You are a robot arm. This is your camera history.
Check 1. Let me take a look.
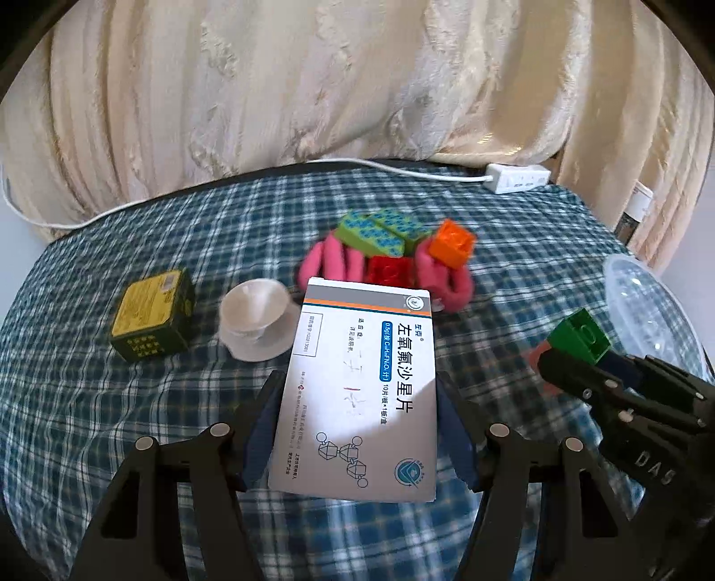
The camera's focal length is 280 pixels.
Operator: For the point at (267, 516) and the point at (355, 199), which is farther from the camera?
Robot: point at (355, 199)
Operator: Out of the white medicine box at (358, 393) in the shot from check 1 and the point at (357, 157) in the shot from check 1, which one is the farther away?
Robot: point at (357, 157) in the shot from check 1
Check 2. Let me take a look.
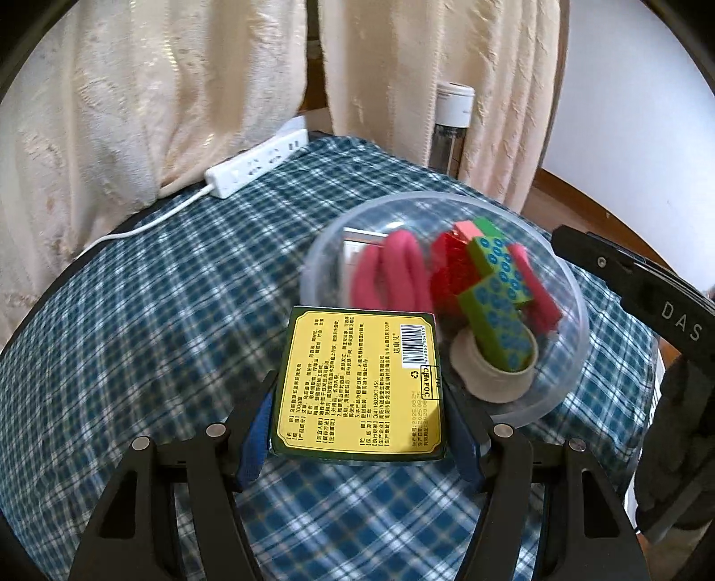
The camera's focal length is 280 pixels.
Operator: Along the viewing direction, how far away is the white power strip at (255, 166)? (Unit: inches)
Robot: 13.1
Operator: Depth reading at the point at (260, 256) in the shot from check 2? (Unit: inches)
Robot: 9.5
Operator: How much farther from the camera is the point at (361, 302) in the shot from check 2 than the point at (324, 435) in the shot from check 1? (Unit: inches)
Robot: 2.9
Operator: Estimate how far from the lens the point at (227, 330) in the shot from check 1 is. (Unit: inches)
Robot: 6.3
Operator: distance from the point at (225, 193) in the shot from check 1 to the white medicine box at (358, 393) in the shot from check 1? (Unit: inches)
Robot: 14.2
